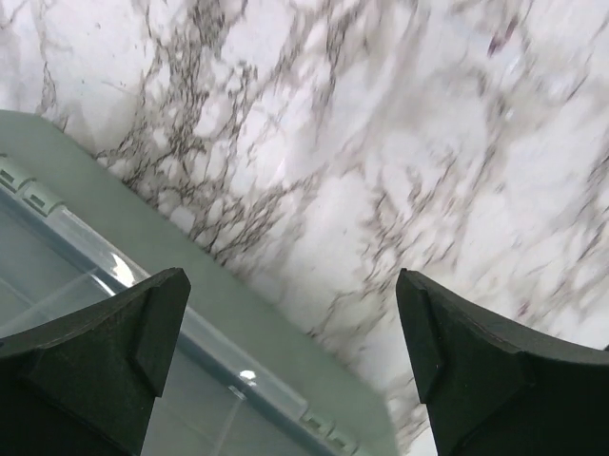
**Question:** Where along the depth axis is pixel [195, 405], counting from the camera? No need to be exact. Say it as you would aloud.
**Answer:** nineteen centimetres

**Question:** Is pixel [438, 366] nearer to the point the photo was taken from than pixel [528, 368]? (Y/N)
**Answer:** N

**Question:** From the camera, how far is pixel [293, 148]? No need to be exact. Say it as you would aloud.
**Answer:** twenty-nine centimetres

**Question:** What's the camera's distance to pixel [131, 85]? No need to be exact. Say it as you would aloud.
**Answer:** twenty-nine centimetres

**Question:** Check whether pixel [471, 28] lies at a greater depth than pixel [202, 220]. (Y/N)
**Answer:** N

